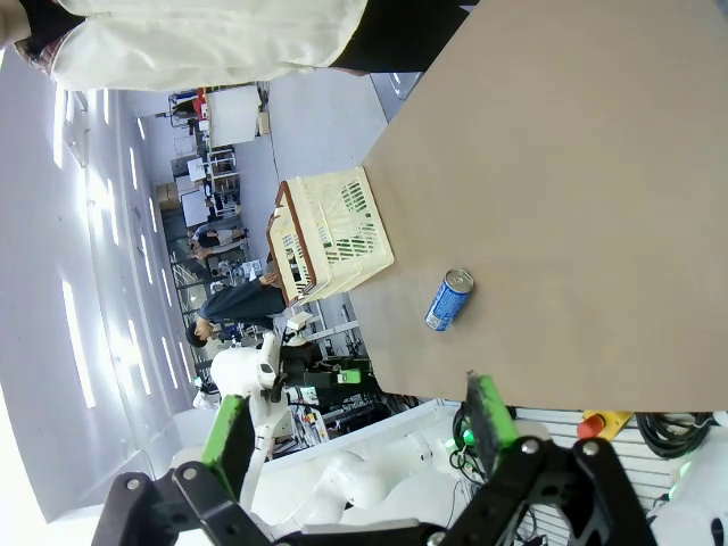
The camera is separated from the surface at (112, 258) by 429 centimeters.
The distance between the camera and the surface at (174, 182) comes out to 524 centimeters.
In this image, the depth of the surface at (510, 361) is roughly 66 centimeters.
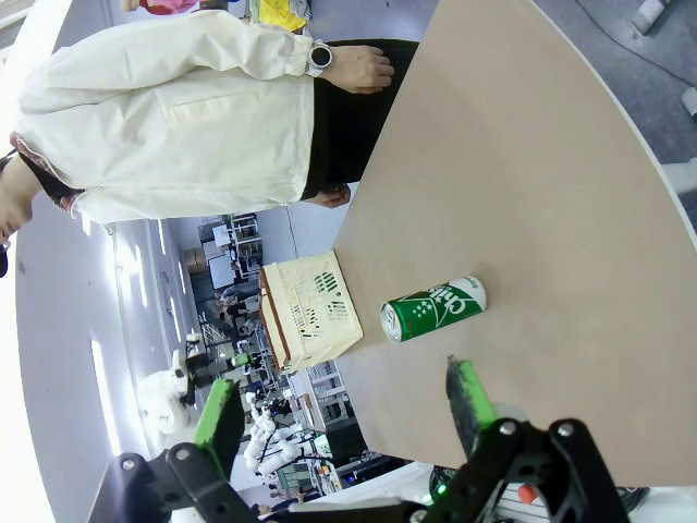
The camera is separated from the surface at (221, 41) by 55 centimeters.
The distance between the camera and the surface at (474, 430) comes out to 11 centimeters.
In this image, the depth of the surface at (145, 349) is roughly 454 centimeters.
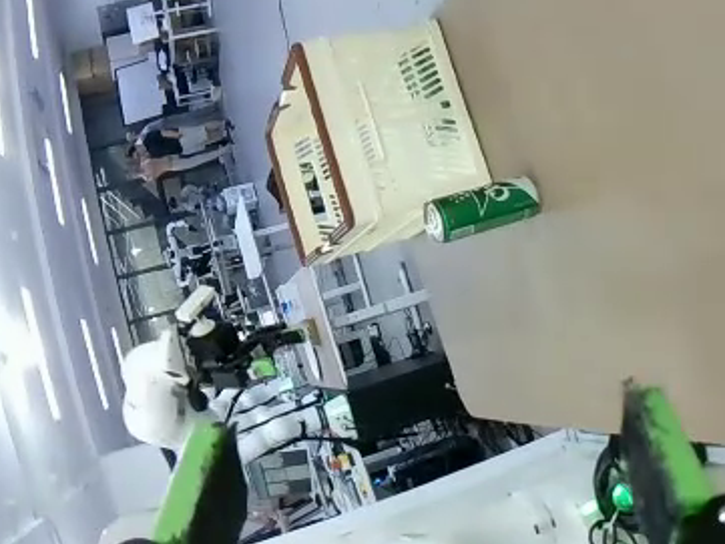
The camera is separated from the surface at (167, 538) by 11 centimeters.
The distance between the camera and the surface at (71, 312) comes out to 523 centimeters.
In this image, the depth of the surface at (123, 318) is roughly 560 centimeters.
